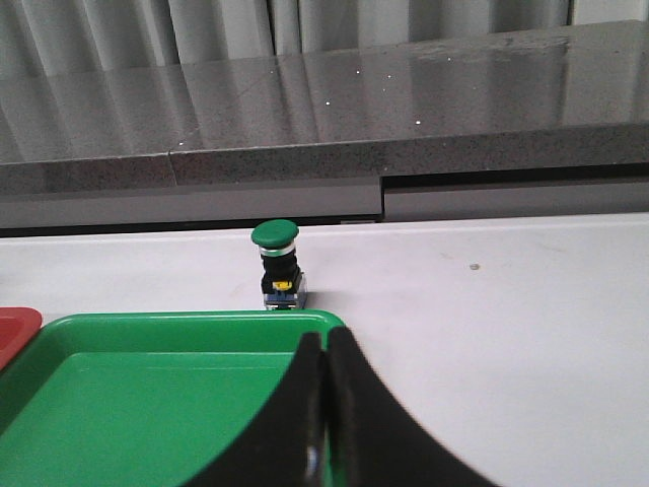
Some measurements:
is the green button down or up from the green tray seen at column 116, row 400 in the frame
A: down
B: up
B
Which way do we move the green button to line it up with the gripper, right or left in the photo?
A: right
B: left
A
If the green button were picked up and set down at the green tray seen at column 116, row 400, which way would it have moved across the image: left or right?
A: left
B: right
A
